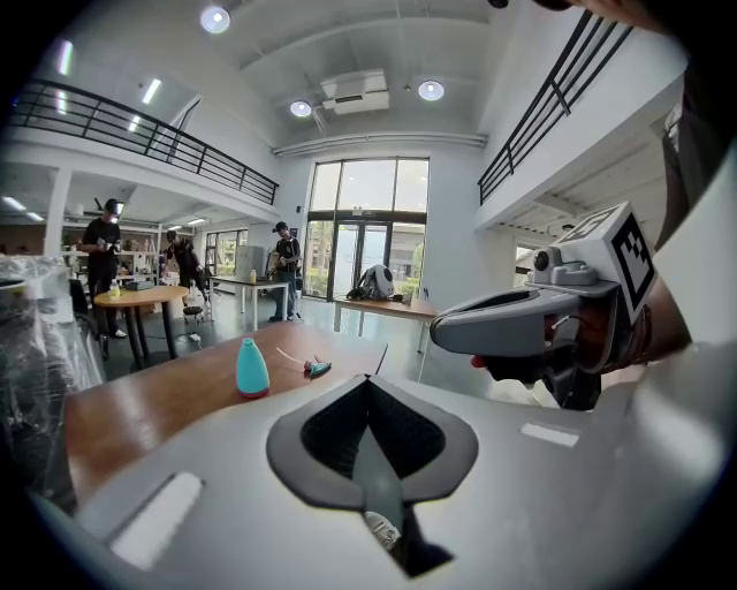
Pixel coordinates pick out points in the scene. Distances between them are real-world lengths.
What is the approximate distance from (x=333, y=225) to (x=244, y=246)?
9.377 ft

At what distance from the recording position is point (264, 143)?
3.72 meters

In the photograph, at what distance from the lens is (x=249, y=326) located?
8.233 ft

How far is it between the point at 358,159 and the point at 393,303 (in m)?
4.71

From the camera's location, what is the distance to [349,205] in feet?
14.96

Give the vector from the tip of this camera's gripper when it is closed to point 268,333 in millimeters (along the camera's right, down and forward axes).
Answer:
(-463, 148, 615)

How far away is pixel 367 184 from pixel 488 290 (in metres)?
4.18

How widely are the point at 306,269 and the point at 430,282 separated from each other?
3.50 m

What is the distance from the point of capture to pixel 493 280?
366.1 centimetres

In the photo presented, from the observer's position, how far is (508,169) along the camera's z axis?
214.2 cm

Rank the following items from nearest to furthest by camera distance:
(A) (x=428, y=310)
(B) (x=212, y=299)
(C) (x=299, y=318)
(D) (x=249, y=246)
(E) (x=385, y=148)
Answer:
(A) (x=428, y=310)
(B) (x=212, y=299)
(C) (x=299, y=318)
(E) (x=385, y=148)
(D) (x=249, y=246)

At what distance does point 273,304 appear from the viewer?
4092 mm

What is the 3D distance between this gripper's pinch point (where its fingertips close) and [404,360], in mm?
2202

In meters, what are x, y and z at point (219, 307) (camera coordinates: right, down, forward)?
(-3.319, 0.387, 3.191)

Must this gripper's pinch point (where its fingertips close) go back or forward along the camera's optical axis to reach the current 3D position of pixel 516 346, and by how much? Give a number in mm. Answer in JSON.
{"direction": "back", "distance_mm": 29}

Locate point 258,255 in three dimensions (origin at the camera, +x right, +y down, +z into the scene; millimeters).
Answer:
(-3342, -1059, 4764)

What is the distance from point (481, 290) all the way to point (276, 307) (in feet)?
14.55

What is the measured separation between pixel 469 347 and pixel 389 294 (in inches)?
74.67

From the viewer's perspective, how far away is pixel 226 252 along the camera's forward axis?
5.00 metres

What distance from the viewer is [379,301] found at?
1.83 meters

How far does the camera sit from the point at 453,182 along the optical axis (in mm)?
3650

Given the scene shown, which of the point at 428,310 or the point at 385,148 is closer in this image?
the point at 428,310

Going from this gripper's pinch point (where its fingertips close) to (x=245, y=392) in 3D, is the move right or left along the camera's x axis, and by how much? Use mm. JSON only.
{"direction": "left", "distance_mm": 296}

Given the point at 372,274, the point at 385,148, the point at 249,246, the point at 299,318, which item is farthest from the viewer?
the point at 249,246

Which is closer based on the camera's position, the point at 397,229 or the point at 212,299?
the point at 212,299

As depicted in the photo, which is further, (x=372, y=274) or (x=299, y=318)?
(x=299, y=318)

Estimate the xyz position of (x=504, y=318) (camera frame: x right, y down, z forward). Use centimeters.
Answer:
(7.9, 1.7, 8.4)
